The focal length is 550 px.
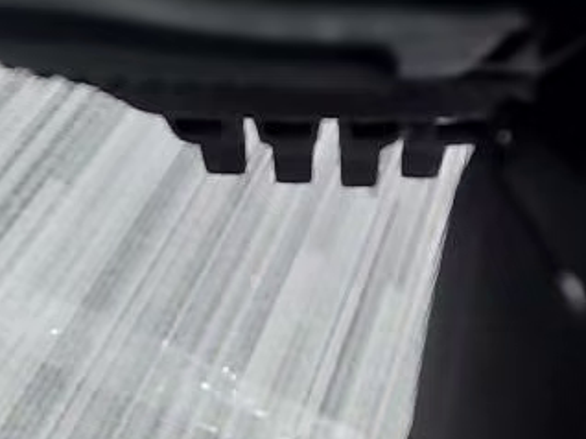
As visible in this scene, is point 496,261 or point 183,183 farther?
point 183,183

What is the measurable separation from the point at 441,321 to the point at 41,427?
0.536 meters

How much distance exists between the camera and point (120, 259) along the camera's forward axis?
56.6 cm

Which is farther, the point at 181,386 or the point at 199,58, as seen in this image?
the point at 181,386

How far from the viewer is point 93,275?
0.557m

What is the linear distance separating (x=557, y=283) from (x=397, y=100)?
0.086ft

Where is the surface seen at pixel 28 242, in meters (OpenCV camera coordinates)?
(-0.255, 0.022, 0.559)

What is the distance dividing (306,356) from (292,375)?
2.3 cm

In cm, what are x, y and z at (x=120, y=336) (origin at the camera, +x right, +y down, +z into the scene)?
(-16.2, 11.0, 54.3)

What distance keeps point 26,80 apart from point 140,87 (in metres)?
0.624

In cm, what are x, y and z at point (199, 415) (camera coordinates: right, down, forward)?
(-8.5, 18.1, 53.1)

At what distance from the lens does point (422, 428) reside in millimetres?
66

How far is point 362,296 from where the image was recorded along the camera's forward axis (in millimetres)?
596

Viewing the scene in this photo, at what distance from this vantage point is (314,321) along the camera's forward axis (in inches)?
22.72

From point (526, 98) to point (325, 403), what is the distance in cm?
53.5

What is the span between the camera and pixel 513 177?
0.052 meters

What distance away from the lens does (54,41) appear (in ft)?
0.201

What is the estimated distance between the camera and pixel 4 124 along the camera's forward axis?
0.593 meters

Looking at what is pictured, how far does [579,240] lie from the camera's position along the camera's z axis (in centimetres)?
4.6

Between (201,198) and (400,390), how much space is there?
0.289 metres
